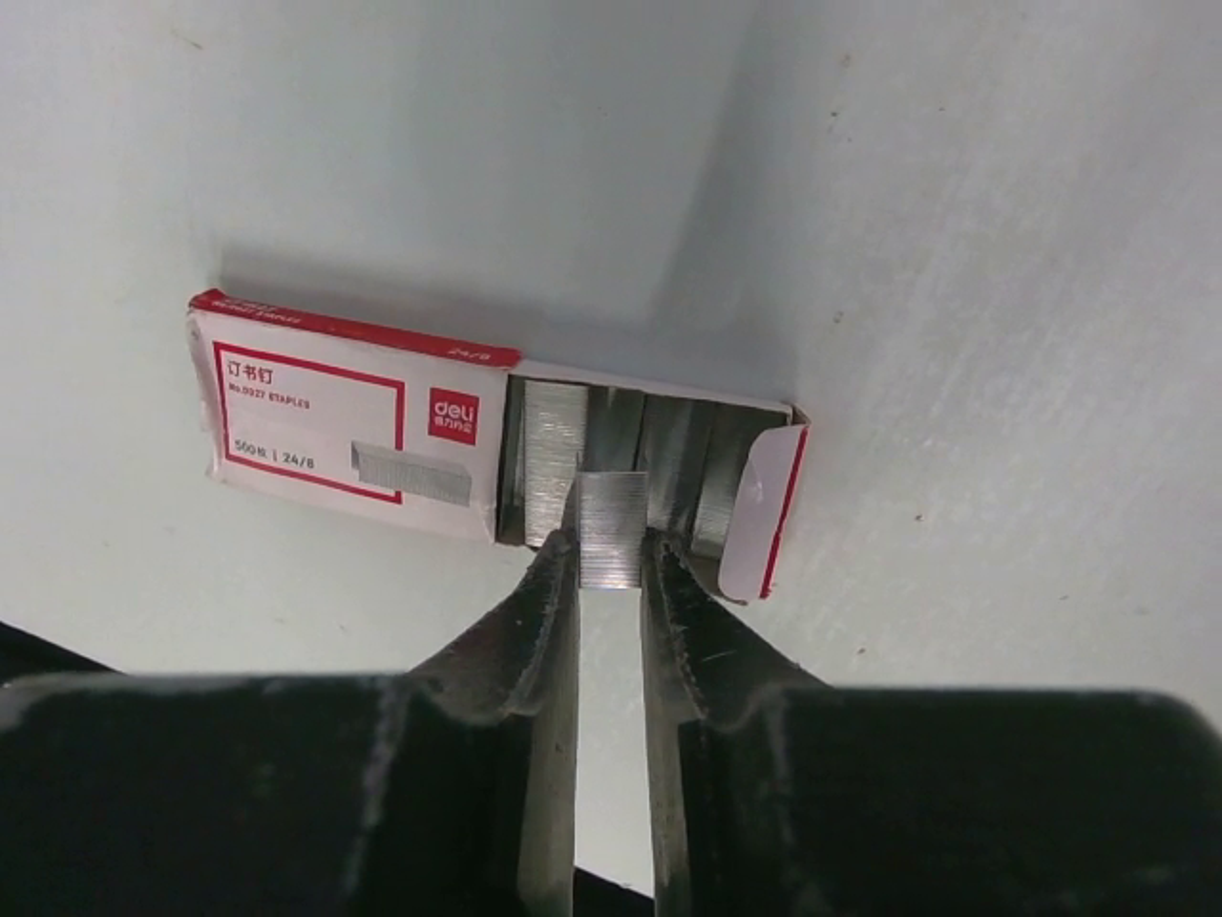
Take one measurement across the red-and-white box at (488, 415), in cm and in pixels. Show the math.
Real size ≈ 3.9 cm
Opposite edges: (464, 536), (502, 349)
Apparent size = √((502 - 464)² + (536 - 349)²) = 191 px
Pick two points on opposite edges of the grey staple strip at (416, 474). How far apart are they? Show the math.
Real size ≈ 2.6 cm
Opposite edges: (352, 460), (471, 487)
Apparent size = √((471 - 352)² + (487 - 460)²) = 122 px
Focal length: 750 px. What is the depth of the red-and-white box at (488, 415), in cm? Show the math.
Depth = focal length · real size / apparent size = 750 · 3.9 / 191 = 15.3 cm
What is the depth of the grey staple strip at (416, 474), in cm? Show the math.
Depth = focal length · real size / apparent size = 750 · 2.6 / 122 = 16.0 cm
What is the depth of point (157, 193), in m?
0.150
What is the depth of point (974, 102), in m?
0.113
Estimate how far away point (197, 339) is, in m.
0.149
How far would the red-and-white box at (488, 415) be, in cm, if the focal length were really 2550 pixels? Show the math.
Depth = focal length · real size / apparent size = 2550 · 3.9 / 191 = 52.1 cm
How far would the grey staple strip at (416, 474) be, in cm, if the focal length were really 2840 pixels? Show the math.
Depth = focal length · real size / apparent size = 2840 · 2.6 / 122 = 60.5 cm
